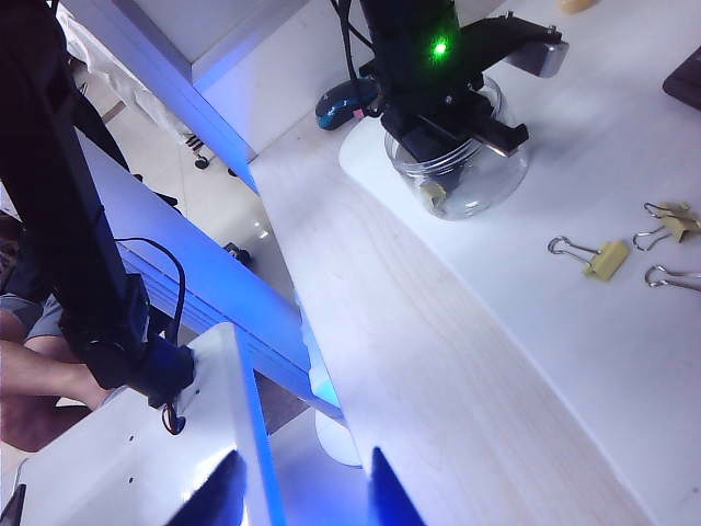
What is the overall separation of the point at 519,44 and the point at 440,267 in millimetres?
201

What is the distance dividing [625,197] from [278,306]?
0.77 metres

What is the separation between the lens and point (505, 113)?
35.4 centimetres

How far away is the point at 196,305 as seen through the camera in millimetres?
837

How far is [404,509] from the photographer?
0.259 ft

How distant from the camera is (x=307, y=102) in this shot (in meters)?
0.78

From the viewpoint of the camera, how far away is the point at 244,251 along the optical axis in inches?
81.51

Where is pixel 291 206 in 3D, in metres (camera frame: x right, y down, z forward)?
(-0.088, -0.075, 0.677)

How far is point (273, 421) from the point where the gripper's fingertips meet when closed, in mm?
1533

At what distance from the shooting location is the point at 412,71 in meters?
0.34

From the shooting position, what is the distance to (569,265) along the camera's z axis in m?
0.34

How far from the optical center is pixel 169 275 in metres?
0.78

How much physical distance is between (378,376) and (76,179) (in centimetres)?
28.6

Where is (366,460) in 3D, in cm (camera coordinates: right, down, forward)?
(0.8, 16.2, 40.5)

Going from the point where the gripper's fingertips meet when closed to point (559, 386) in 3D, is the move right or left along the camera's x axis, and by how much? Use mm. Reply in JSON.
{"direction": "right", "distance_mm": 129}

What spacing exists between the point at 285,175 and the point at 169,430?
1.235 feet

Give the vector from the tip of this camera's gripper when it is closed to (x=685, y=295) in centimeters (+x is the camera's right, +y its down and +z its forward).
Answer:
(19.6, -1.8, 18.9)

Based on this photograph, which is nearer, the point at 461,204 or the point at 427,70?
the point at 427,70

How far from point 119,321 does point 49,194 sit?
0.14m

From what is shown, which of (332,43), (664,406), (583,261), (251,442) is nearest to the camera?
(664,406)

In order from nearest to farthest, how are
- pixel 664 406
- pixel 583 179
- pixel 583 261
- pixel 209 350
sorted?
pixel 664 406, pixel 583 261, pixel 583 179, pixel 209 350

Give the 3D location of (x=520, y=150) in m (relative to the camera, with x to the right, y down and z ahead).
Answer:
(0.133, -0.090, 0.407)

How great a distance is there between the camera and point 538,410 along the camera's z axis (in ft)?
1.15

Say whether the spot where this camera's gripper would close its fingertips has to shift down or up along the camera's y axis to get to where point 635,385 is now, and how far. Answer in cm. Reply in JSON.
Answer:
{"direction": "down", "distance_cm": 3.0}

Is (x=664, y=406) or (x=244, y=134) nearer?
(x=664, y=406)

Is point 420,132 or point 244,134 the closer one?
point 420,132

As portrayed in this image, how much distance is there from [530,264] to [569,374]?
0.09 meters
